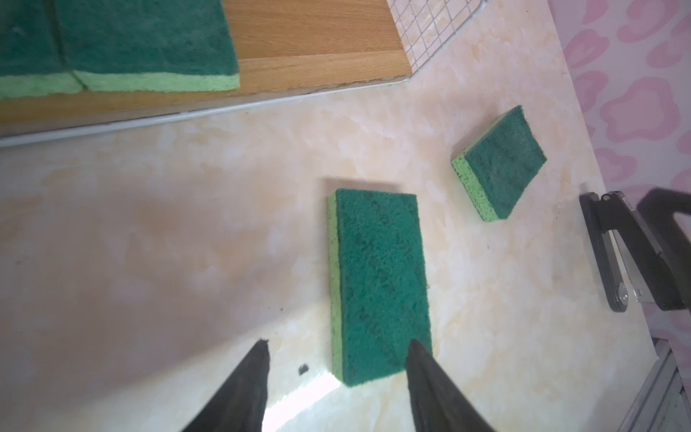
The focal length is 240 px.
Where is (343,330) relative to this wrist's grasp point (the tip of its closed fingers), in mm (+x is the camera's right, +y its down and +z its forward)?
(5, 15, 55)

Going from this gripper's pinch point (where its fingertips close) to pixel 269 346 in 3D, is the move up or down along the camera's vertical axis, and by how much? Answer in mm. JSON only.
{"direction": "down", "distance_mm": 23}

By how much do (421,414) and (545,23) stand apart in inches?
21.64

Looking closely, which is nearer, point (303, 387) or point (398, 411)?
point (303, 387)

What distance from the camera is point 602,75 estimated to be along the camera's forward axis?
1.321ft

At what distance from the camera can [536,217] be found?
290mm

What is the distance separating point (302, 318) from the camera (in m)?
0.16

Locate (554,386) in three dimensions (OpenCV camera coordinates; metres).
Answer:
(0.233, 0.169, 0.256)

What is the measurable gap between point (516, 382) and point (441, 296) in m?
0.12

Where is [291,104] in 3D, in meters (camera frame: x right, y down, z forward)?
(-0.033, -0.076, 0.176)

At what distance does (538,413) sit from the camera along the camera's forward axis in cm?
23.9

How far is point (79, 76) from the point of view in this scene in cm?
11.0

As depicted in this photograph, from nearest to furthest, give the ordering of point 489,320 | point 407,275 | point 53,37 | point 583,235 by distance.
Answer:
point 53,37
point 407,275
point 489,320
point 583,235

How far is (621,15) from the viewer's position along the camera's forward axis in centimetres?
37.3

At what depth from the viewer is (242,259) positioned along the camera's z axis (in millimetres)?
148

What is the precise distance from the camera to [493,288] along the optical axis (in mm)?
239

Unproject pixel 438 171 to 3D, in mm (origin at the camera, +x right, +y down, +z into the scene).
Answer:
(99, -40, 231)

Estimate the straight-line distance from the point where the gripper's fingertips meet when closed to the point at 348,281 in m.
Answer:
0.06

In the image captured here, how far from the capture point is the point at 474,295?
0.741 feet

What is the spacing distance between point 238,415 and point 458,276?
0.684 ft

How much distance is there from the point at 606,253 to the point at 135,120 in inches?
20.87

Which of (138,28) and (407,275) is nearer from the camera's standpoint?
(138,28)

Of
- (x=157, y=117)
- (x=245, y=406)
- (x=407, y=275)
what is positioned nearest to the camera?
(x=245, y=406)

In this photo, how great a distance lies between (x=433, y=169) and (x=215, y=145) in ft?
0.60

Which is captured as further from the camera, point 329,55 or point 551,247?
point 551,247

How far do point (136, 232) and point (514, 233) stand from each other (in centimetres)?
33.4

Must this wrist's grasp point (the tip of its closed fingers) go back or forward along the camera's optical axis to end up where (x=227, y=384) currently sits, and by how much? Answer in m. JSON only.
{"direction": "back", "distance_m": 0.023}
